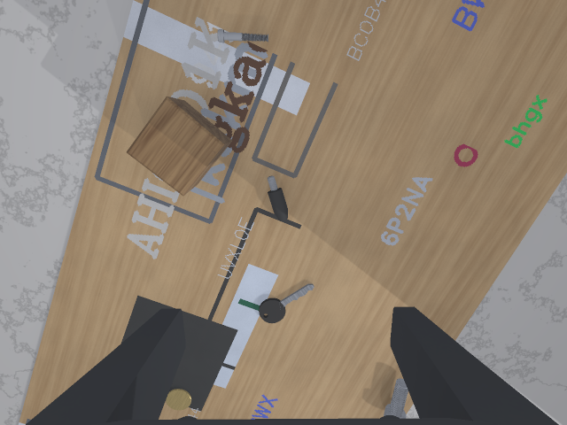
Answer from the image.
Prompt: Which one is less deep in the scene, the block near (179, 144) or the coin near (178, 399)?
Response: block

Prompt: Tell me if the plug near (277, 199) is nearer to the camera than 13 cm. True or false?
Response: False.

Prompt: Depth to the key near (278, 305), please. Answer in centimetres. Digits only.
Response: 27.0

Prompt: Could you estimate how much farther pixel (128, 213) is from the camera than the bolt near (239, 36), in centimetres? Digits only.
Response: 3.7

